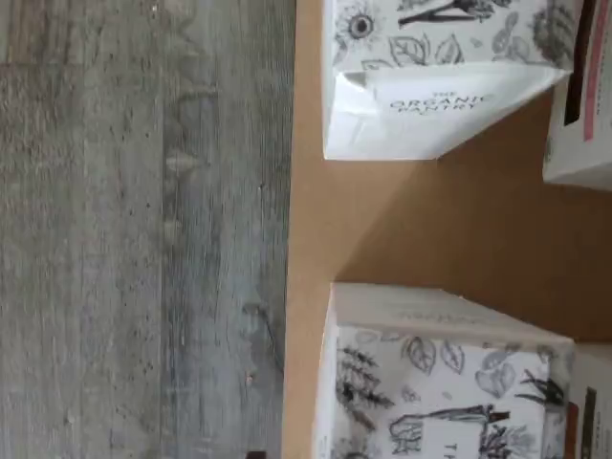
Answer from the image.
[request] How far are the surface at 386,68 and the surface at 422,163 from each other? Round it. Tell me briefly.
[reply] It's about 0.19 m.
[request] Quick one: the surface at 164,307 or the surface at 402,175, which is farther out from the camera? Tell me briefly.
[reply] The surface at 164,307 is the farther one.
[request] If I'm looking through this camera, how far away is the surface at 422,163? Round it. Tell me briefly.
[reply] It's about 0.33 m away.
[request] How far does the surface at 206,401 lie from the point of view of this shot? Round it. Tell me briefly.
[reply] Close to 0.41 m.
